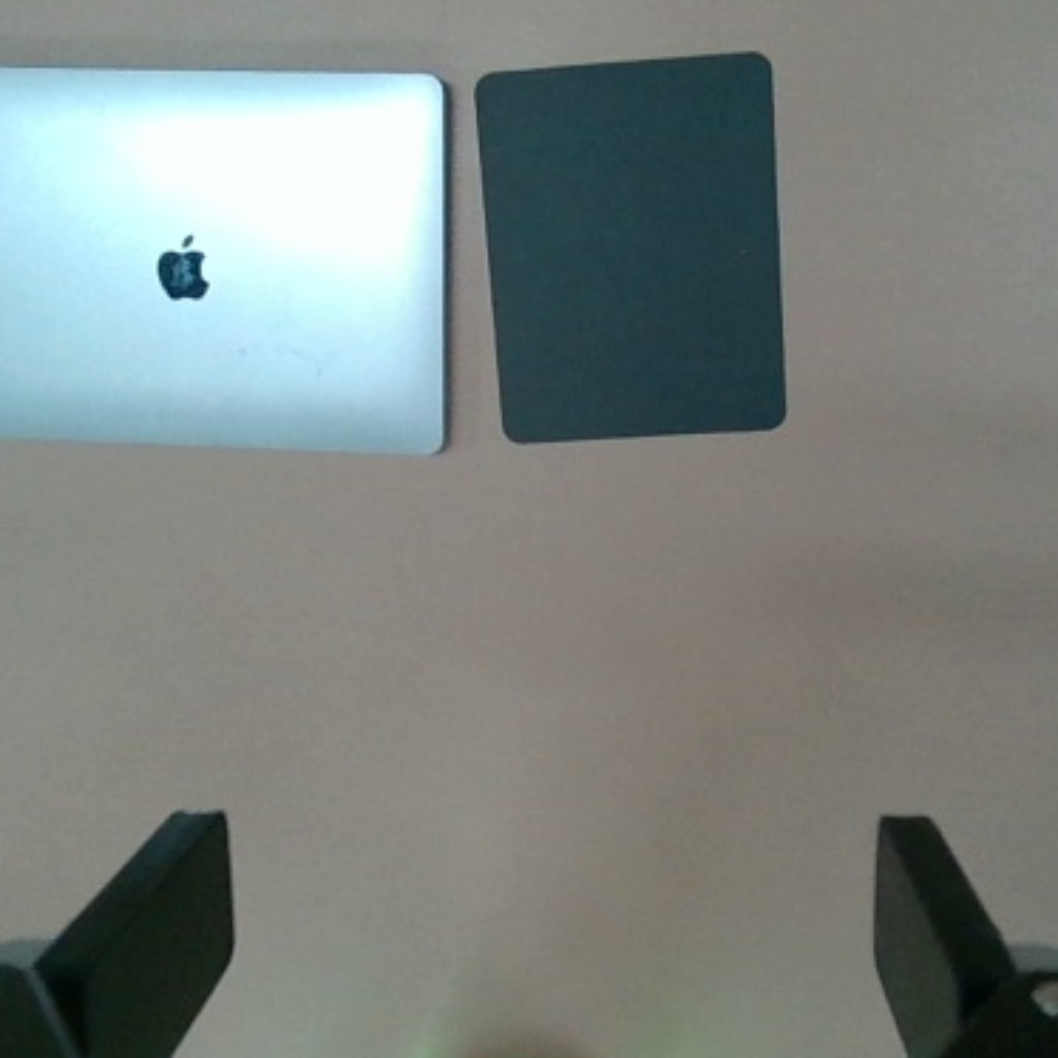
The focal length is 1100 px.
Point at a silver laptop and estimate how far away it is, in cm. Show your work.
Location: (180, 259)
Edge pixels: (176, 443), (183, 71)
Apparent size = √((183 − 176)² + (443 − 71)²) = 372 px
Real size ≈ 21.2 cm
Distance = focal length × real size ÷ apparent size = 1100 × 21.2 ÷ 372 = 62.7 cm
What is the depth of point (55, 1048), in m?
0.096
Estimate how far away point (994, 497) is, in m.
0.638
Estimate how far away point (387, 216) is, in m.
0.616
